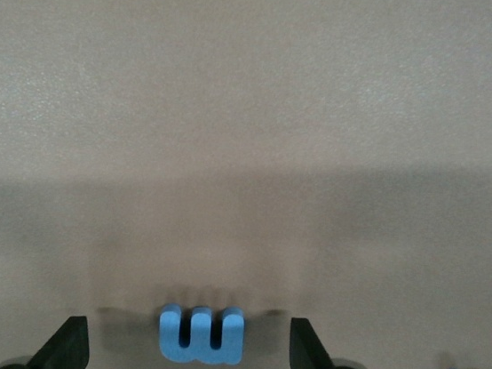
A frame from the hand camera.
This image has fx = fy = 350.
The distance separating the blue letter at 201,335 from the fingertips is 2.1cm.
